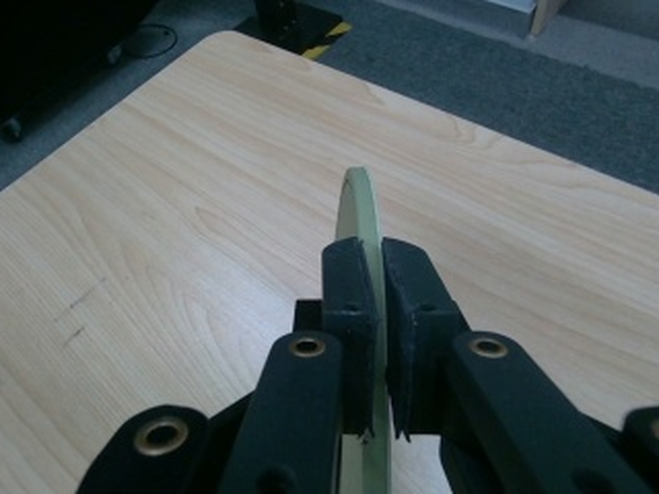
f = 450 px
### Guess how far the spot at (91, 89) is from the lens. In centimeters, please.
Approx. 143.4 centimeters

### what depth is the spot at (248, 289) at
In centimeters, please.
Approx. 29.4 centimeters

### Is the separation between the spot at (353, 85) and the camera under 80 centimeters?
Yep

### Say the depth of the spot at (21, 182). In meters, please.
Approx. 0.375 meters

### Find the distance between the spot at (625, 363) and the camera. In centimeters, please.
Approx. 24.0 centimeters

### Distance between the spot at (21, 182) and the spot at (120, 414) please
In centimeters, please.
Approx. 23.5 centimeters

